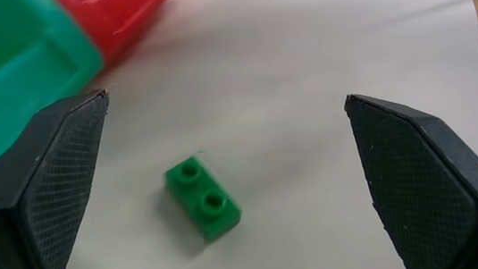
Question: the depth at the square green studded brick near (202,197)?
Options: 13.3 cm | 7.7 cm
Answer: 13.3 cm

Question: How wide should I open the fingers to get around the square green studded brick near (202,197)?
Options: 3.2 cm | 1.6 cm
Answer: 1.6 cm

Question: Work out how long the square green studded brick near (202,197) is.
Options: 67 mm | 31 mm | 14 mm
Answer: 31 mm

